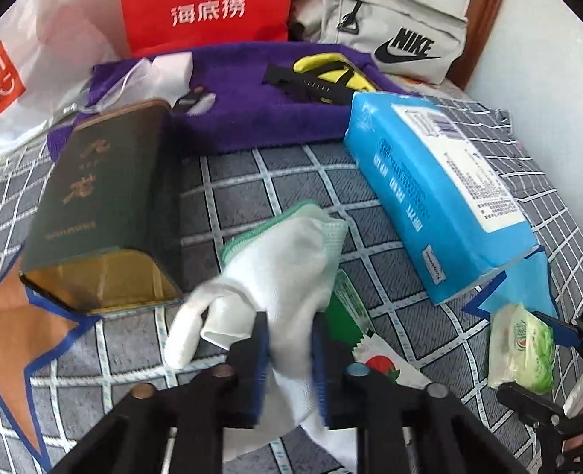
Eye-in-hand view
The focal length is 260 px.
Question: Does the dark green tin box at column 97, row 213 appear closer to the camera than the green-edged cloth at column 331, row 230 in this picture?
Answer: yes

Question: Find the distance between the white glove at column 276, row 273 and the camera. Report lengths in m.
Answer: Depth: 0.116 metres.

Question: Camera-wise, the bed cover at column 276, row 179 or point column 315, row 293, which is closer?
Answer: Point column 315, row 293 is nearer the lens.

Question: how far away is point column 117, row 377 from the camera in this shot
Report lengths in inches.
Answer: 4.1 inches from the camera.

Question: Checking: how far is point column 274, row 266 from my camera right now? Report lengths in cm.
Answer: Its depth is about 11.8 centimetres.

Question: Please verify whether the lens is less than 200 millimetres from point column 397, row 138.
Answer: yes

